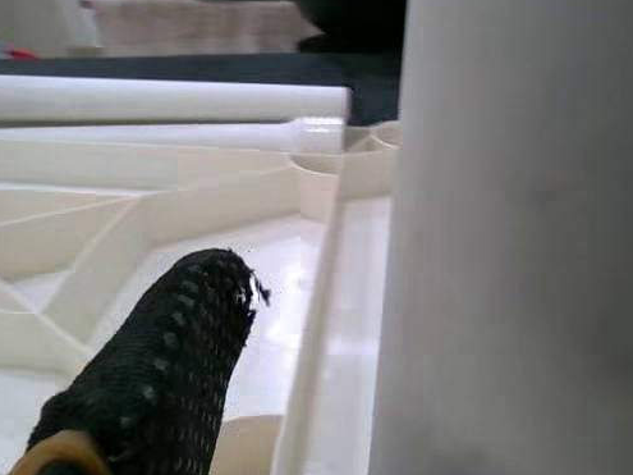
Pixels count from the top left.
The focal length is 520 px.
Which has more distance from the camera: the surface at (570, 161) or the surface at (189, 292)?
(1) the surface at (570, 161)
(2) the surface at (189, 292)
(2)
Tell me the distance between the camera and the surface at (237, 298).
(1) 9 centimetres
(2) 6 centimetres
(1)
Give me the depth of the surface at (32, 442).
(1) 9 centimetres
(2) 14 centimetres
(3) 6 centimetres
(3)
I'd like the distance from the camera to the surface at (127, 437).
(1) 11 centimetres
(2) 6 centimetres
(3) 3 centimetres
(2)
